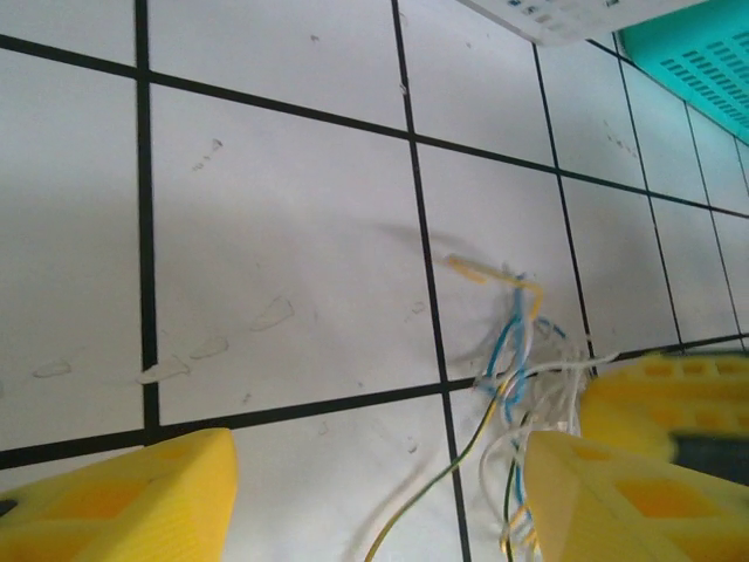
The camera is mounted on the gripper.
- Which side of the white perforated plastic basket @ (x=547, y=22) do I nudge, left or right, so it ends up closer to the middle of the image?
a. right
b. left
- a. right
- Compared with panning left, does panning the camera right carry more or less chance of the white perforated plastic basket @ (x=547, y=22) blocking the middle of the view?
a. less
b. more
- b. more
